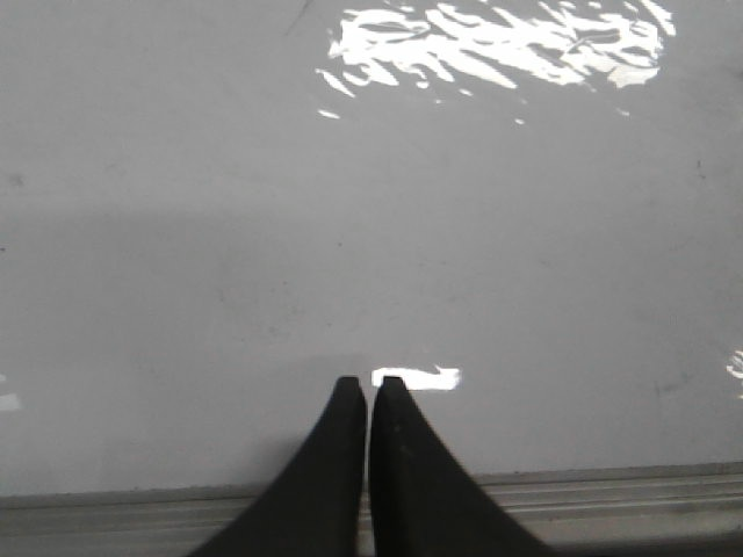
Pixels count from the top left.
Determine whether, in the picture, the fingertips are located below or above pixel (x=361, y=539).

Above.

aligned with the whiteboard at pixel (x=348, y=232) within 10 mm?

No.

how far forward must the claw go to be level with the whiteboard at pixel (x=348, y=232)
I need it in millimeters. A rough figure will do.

52

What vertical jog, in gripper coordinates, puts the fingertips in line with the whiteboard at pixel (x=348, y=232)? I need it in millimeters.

up by 23

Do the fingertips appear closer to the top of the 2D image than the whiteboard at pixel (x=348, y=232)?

No.

